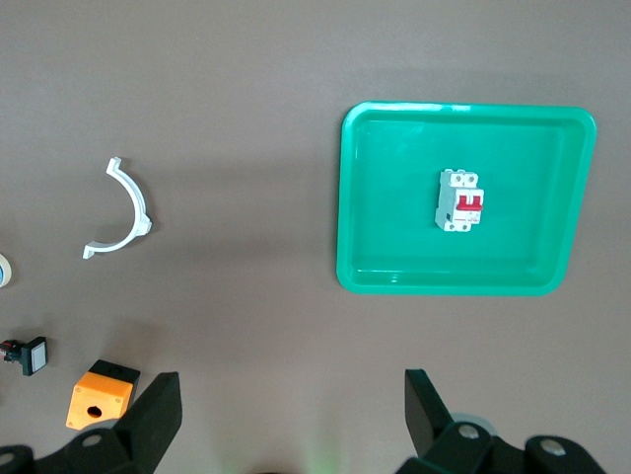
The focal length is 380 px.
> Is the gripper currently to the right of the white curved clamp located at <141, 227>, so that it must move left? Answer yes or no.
Yes.
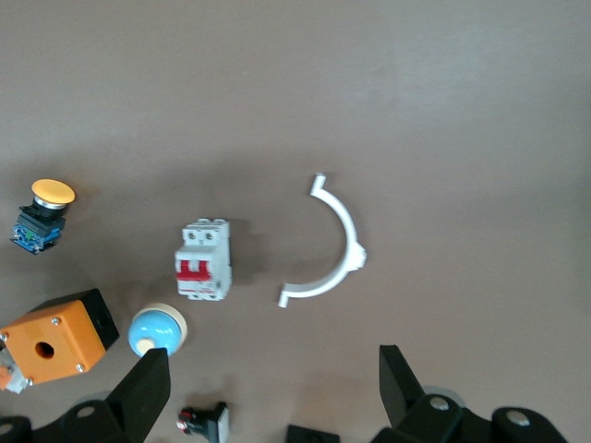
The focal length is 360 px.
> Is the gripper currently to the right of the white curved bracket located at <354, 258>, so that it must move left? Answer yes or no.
No.
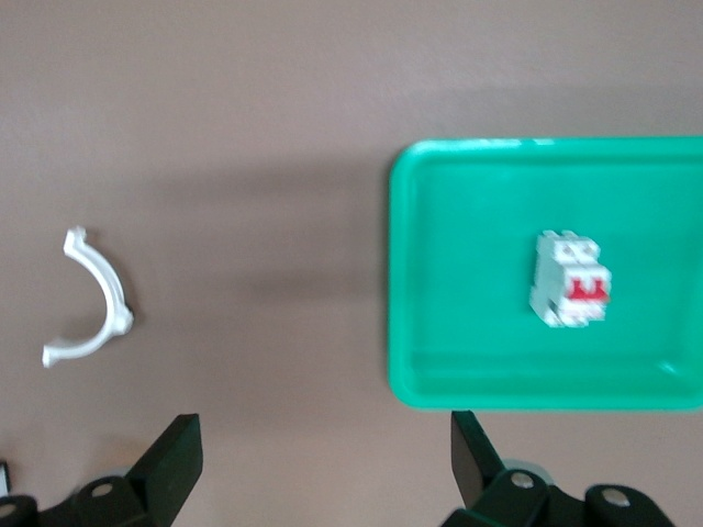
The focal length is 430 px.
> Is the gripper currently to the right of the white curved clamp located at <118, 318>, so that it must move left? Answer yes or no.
Yes.
